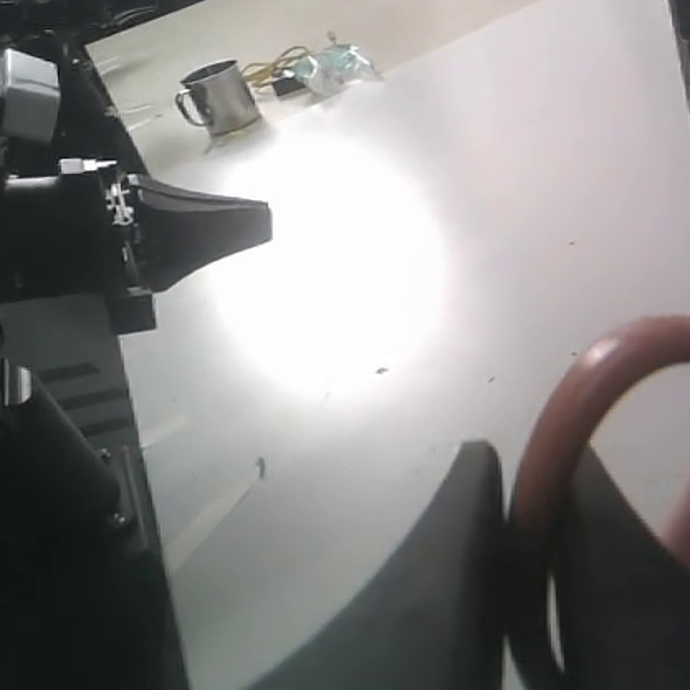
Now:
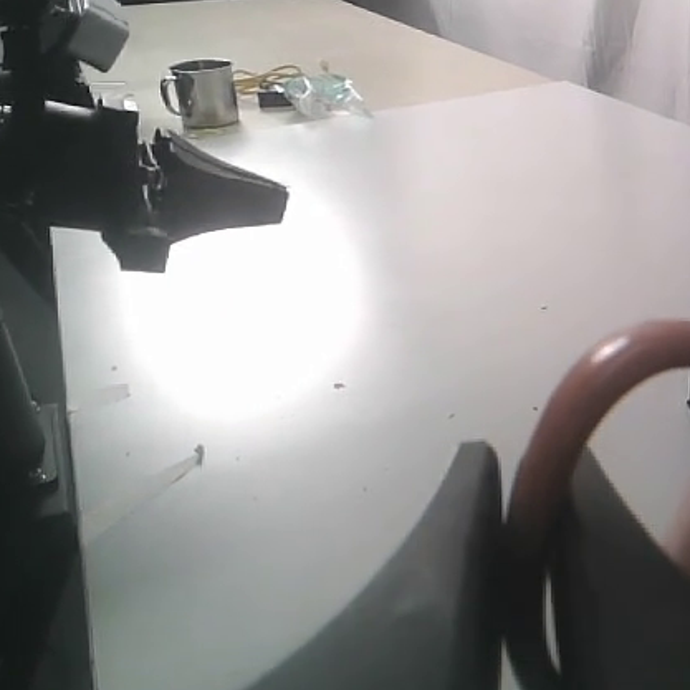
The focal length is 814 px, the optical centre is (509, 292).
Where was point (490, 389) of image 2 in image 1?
[526, 342]
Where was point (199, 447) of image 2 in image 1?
[259, 461]
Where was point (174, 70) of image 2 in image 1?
[185, 83]
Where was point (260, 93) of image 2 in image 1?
[274, 82]
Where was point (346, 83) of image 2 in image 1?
[351, 50]
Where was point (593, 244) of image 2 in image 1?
[615, 161]
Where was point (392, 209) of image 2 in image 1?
[414, 172]
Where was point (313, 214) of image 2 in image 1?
[339, 196]
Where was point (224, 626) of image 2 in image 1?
[301, 632]
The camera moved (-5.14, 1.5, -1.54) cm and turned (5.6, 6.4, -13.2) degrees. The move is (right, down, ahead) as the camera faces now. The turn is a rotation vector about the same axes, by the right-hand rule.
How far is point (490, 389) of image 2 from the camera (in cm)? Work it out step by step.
In image 1: (526, 342)
Lens distortion: small
With the camera's turn undone = (526, 342) rotated by (-5.6, -6.4, 13.2) degrees = (414, 414)
Disparity in x = 414 - 490 = -76 px
Pixels from centre = 414 - 509 = -95 px
Depth = (focal length * move right - pixels from centre * move ahead) / disparity = (814 * (-5.14) - (-95) * (-1.54)) / (-76) = (-4183.96 - 146.3) / (-76) = -4330.26 / (-76) = 57.0 cm
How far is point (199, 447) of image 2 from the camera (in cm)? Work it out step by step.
In image 1: (259, 461)
Lens distortion: small
With the camera's turn undone = (259, 461) rotated by (-5.6, -6.4, 13.2) degrees = (105, 478)
Disparity in x = 105 - 199 = -94 px
Pixels from centre = 105 - 509 = -404 px
Depth = (focal length * move right - pixels from centre * move ahead) / disparity = (814 * (-5.14) - (-404) * (-1.54)) / (-94) = (-4183.96 - 622.16) / (-94) = -4806.12 / (-94) = 51.1 cm
